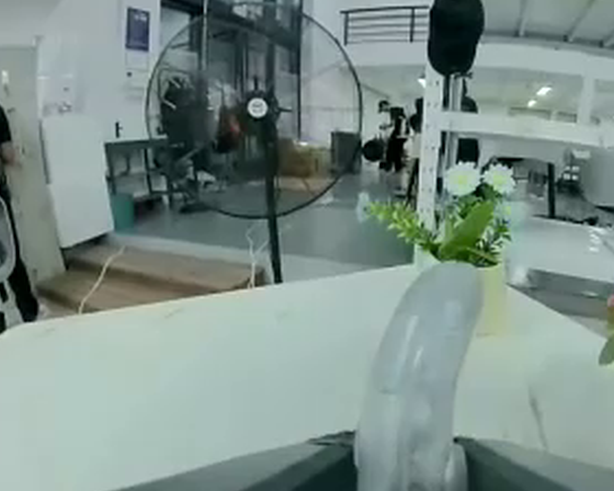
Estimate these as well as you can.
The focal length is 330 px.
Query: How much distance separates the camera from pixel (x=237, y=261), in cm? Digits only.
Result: 216.9
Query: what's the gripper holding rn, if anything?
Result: nothing visible
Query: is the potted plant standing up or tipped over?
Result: standing upright
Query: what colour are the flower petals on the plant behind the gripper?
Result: The petals are white.
